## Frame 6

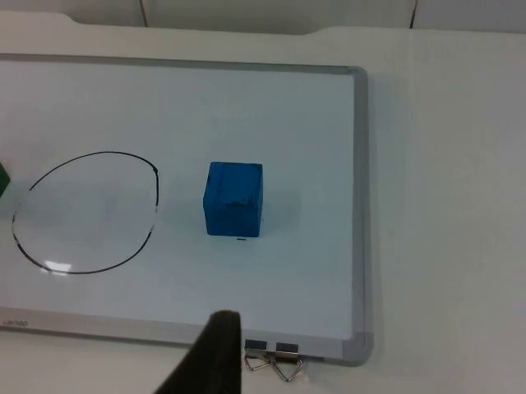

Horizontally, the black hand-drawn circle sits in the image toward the left.
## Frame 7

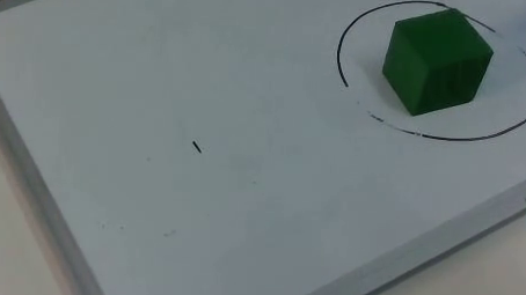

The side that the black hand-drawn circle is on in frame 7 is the right.
